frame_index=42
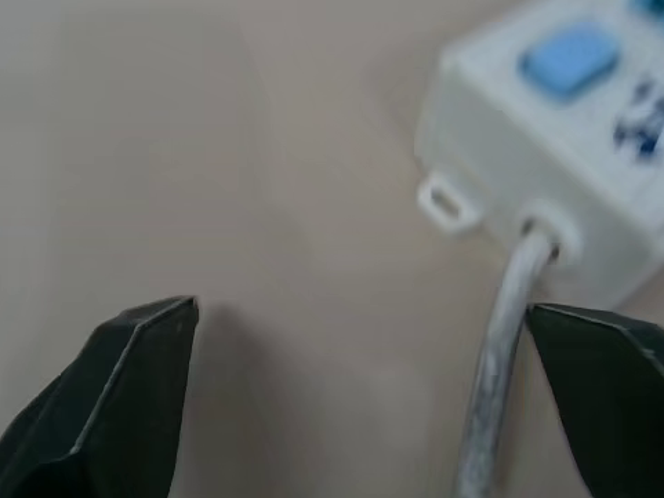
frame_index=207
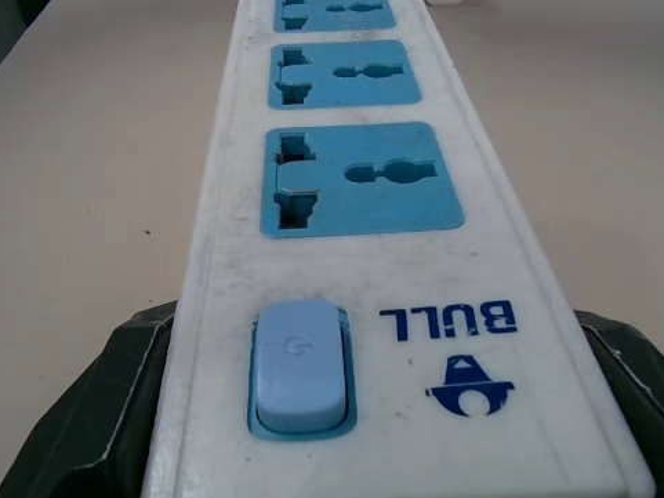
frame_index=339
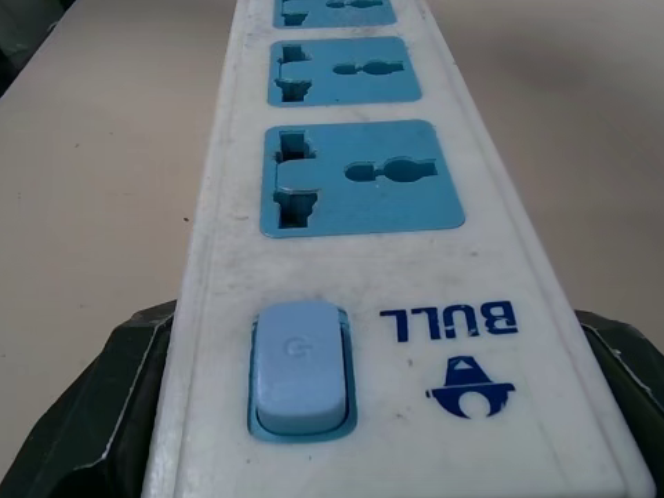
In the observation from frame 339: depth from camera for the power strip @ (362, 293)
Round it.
About 0.07 meters
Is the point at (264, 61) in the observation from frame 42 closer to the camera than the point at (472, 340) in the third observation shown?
No
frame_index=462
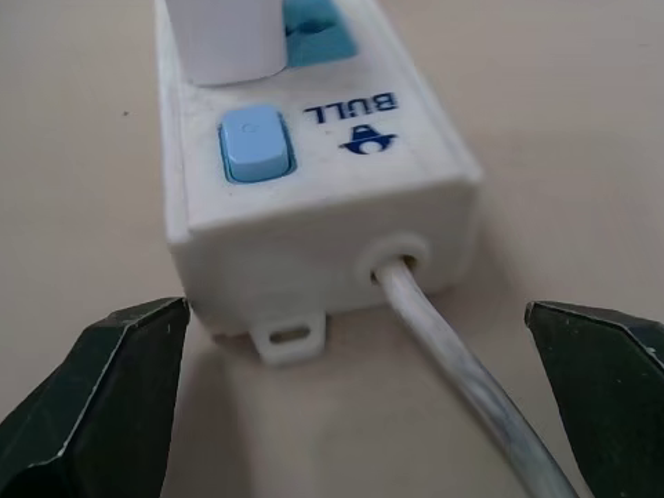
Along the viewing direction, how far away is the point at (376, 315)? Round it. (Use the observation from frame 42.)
About 0.11 meters
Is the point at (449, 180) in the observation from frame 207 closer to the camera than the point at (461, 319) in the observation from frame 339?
No
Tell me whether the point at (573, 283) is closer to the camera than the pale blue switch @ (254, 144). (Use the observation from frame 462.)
No
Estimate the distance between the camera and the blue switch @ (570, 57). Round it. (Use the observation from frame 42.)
About 0.11 meters
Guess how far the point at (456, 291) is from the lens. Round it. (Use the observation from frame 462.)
About 0.12 meters
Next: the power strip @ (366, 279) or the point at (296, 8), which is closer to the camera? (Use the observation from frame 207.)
The power strip @ (366, 279)
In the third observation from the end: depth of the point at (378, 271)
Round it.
About 0.08 meters
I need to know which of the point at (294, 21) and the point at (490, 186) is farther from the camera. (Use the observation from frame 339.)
The point at (294, 21)
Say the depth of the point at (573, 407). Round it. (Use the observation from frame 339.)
About 0.06 meters
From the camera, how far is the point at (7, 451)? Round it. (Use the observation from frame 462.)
About 0.06 meters
